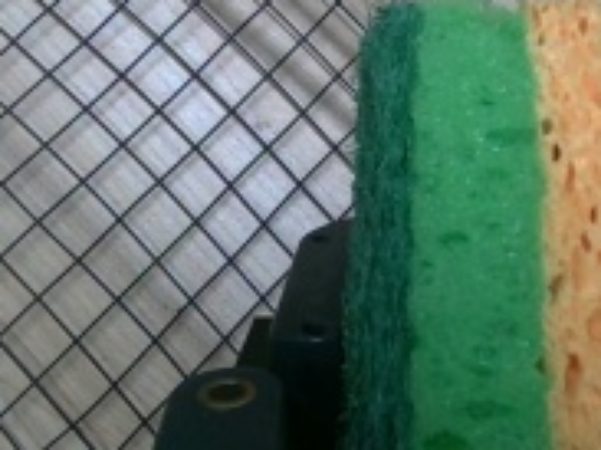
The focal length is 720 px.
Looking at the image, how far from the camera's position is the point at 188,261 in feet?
0.57

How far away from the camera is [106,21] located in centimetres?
18.7

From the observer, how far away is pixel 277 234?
175 millimetres

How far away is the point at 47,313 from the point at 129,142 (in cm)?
4.5

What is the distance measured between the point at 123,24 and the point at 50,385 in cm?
9.0

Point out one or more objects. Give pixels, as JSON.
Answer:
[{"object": "basket mesh", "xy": [1, 152]}, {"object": "sponge", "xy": [504, 316]}]

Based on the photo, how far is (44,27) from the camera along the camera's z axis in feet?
0.62

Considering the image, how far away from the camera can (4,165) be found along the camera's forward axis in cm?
18.3

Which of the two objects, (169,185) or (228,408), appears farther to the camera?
(169,185)

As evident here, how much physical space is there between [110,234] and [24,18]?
60mm

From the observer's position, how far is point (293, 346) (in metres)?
0.08

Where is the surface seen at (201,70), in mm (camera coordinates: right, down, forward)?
(-24, -38, 183)

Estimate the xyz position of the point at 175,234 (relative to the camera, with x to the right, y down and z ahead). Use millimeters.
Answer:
(-29, 2, 177)

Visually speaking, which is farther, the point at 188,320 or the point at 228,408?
the point at 188,320

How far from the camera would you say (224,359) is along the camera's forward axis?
17.1cm

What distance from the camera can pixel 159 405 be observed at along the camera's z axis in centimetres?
16.8

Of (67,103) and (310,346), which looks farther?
(67,103)

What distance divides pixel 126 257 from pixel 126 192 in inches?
0.63
